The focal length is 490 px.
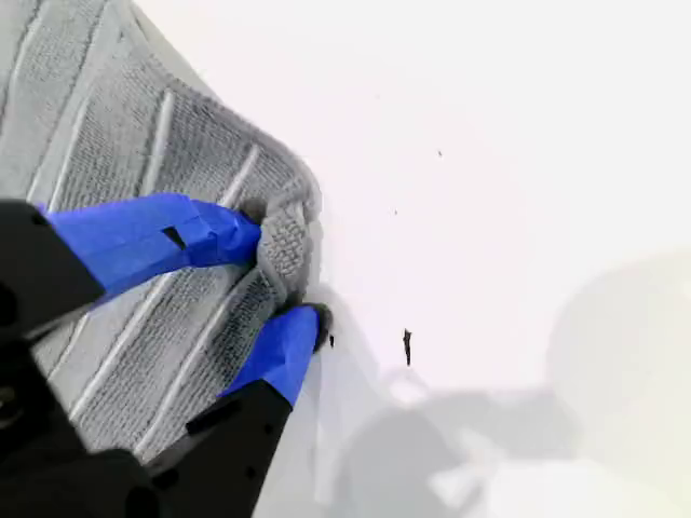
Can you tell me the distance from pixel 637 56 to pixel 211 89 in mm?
128

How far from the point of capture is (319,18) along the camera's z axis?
0.153 m

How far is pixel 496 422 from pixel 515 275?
39mm

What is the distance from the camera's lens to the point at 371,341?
0.143m

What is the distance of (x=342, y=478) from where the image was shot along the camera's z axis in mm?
146

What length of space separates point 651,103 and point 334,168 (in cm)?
8.4

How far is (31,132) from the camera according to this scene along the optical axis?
0.187 m

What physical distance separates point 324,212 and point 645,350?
0.092 meters

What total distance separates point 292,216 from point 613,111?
86mm

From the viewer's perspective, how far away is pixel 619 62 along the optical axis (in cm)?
11.8

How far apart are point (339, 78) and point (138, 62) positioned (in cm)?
7.0

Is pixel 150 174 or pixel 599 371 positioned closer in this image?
pixel 599 371

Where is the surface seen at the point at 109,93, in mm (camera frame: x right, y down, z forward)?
(-82, -57, 168)

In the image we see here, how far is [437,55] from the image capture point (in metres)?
0.137

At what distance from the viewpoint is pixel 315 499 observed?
0.492 ft

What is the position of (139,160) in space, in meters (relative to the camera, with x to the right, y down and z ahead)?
(-0.070, -0.033, 0.164)

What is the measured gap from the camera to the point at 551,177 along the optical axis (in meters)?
0.124

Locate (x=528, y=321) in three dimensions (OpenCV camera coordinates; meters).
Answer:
(0.046, 0.016, 0.126)

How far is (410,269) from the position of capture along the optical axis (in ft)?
0.456

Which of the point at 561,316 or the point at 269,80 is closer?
the point at 561,316
